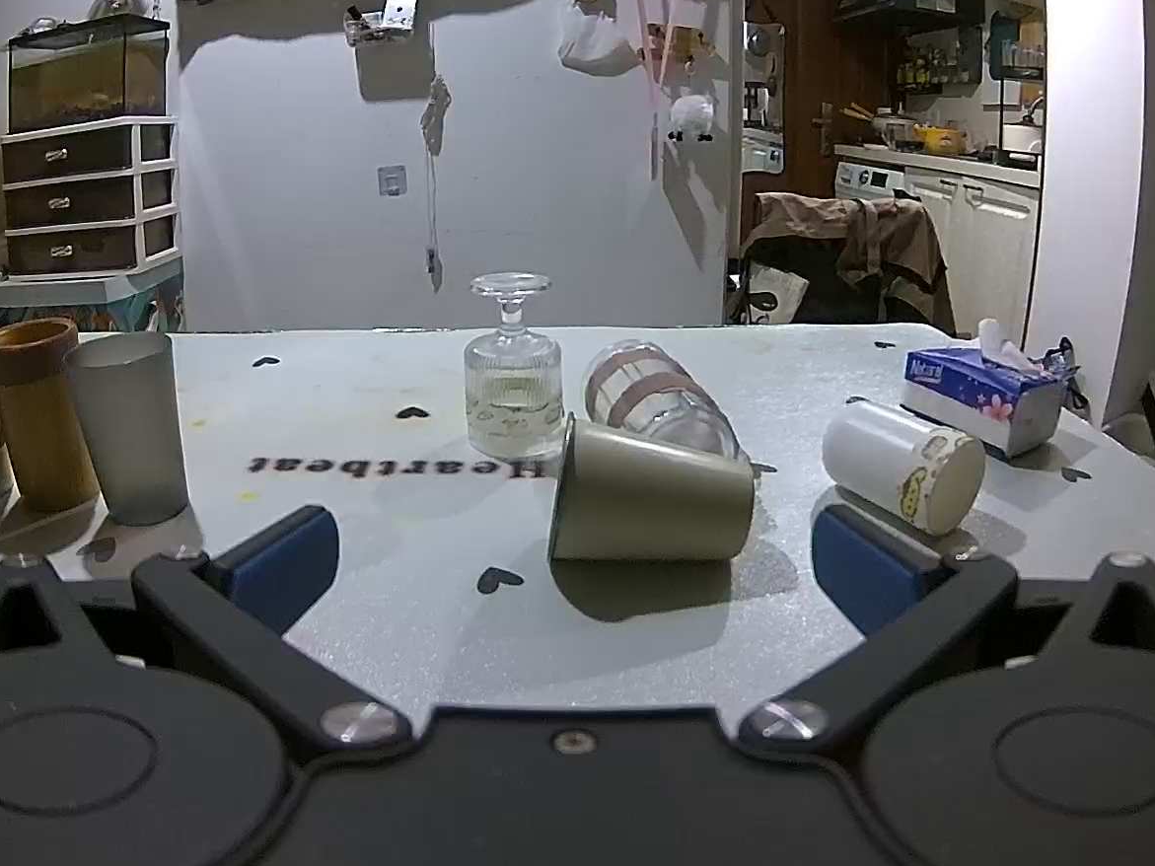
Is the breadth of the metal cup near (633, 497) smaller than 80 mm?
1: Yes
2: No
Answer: 1
